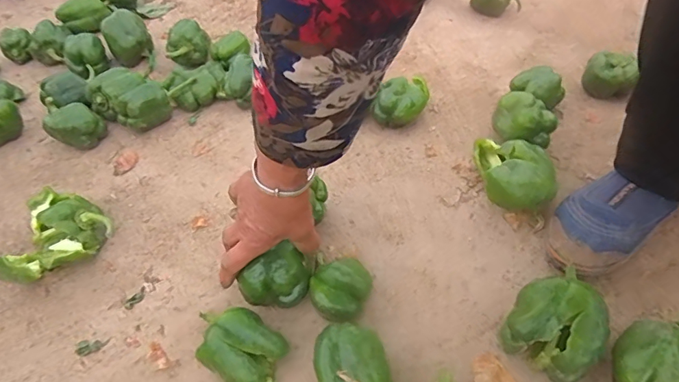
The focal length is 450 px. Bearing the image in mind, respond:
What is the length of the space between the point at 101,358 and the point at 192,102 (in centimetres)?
39.7

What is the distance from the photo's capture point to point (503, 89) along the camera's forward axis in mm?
711

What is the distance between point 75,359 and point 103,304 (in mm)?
61

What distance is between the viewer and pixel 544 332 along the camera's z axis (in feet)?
1.305

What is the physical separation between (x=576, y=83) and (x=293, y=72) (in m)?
0.591

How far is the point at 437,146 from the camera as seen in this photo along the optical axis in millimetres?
637

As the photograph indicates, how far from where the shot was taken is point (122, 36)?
77.0cm

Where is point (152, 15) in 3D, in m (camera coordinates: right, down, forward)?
(-0.384, -0.361, 0.936)

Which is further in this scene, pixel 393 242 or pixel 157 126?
pixel 157 126

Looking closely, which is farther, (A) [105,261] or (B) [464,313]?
(A) [105,261]

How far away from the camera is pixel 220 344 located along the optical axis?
416mm

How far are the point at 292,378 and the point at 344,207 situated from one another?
0.706 ft

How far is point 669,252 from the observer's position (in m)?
0.499

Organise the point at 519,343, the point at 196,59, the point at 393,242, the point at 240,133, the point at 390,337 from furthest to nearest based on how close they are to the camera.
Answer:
the point at 196,59
the point at 240,133
the point at 393,242
the point at 390,337
the point at 519,343

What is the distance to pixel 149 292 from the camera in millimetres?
515

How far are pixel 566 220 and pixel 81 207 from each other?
0.568 metres

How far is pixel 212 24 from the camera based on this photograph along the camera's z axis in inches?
35.96

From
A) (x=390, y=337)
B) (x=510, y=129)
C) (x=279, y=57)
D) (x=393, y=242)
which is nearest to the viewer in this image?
(x=279, y=57)

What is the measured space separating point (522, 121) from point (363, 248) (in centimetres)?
26.0

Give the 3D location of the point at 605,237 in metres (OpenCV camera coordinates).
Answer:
(0.276, 0.048, 0.471)

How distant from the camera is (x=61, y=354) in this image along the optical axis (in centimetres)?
47.6

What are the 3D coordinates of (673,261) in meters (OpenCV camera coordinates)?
(0.363, 0.076, 0.492)

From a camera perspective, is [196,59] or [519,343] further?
[196,59]
